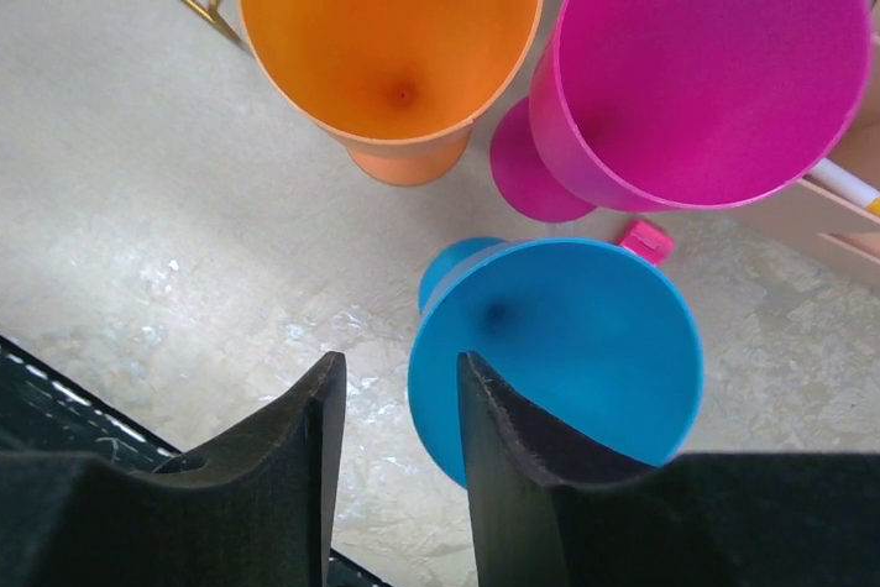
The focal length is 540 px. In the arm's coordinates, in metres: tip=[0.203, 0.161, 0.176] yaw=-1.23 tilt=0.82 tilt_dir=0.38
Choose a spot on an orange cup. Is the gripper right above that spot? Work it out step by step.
Orange cup: at (391, 68)
Going straight down, the gripper lands at: (415, 308)
Offset right in the image: about -0.010 m
Offset up in the image: about 0.113 m
Image right, in the arm's axes = (cos(yaw), sin(yaw)) = (cos(-1.23), sin(-1.23)) = (0.334, -0.942)
Image up, in the arm's axes = (-sin(yaw), cos(yaw)) = (0.942, 0.334)
Move = offset right * image right + offset up * image up = -0.010 * (0.334, -0.942) + 0.113 * (0.942, 0.334) = (0.103, 0.047) m
Goal = tip + move = (0.203, 0.161) + (0.103, 0.047) = (0.306, 0.208) m
Length of the move = sqrt(0.103^2 + 0.047^2) = 0.113 m
Lined up (within 0.02 m)? 0.113 >= 0.02, so no
